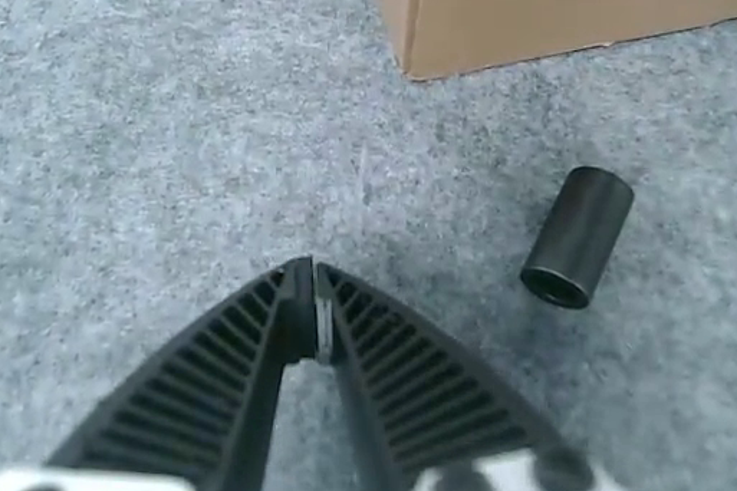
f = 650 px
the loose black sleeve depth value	6.4 inches
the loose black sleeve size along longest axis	1.5 inches
